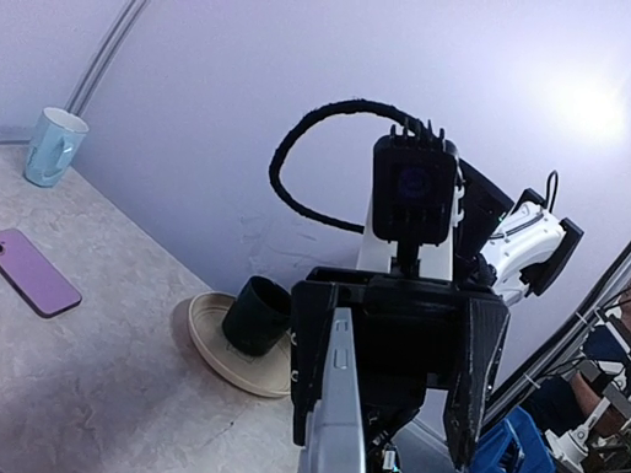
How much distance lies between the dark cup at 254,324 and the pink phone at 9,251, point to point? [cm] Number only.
33.9

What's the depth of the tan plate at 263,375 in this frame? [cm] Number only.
59.6

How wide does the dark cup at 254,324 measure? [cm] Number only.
8.0

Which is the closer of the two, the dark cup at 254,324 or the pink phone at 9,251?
pink phone

